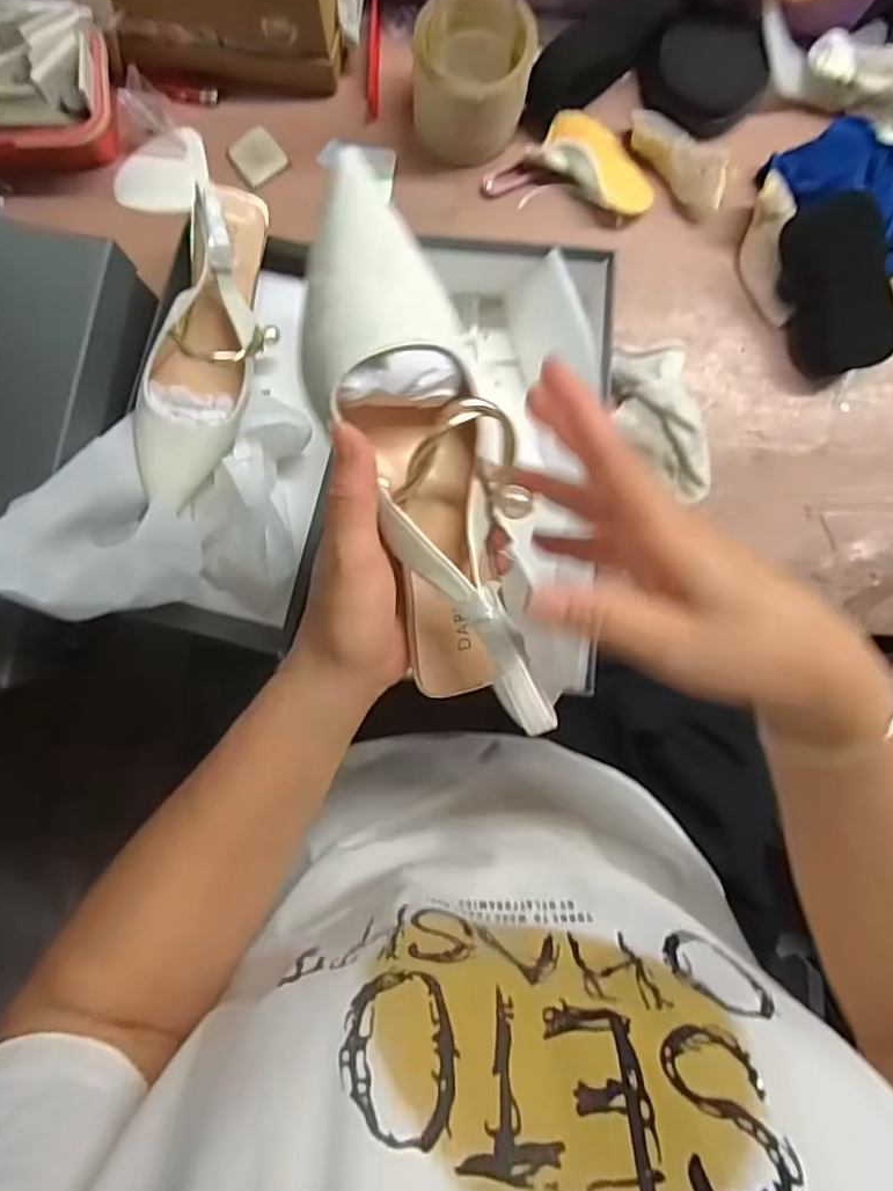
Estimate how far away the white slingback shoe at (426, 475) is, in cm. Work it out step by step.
Edge pixels: (330, 149), (545, 735)
Actual size across the line of sight ≈ 26.0 cm
Size in the image = √((545 − 330)² + (735 − 149)²) = 624 px
Focal length ≈ 650 px
Depth = focal length × actual size ÷ size in the image = 650 × 26.0 ÷ 624 = 27.1 cm
